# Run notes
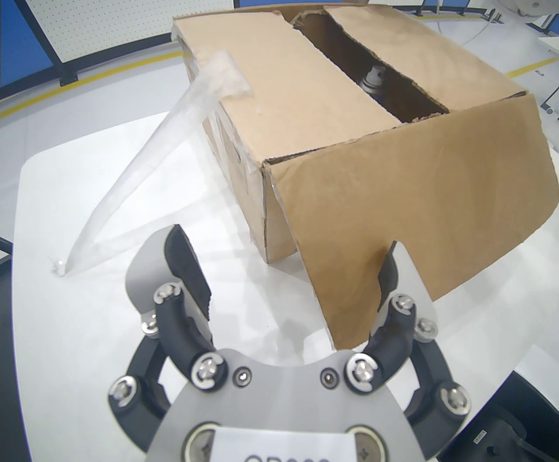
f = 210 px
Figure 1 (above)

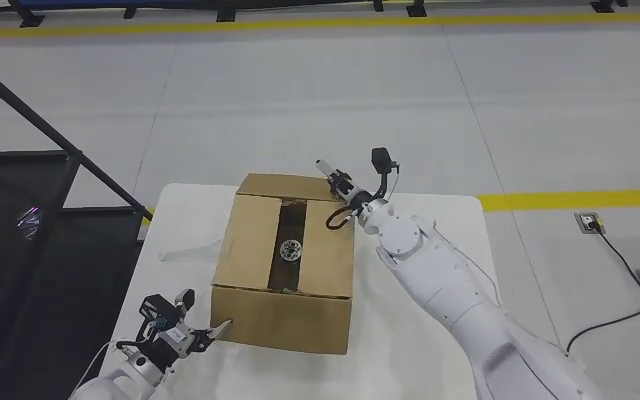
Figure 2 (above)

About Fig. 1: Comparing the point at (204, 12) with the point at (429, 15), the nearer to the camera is the point at (204, 12).
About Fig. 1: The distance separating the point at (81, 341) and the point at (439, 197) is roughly 357mm.
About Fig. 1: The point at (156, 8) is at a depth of 1437mm.
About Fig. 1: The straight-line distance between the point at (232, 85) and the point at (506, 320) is 381mm.
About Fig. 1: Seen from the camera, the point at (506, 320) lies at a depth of 230mm.
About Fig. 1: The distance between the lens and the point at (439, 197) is 142mm.
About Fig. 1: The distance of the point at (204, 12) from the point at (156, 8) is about 2106mm.
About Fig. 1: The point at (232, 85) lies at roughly 140mm from the camera.
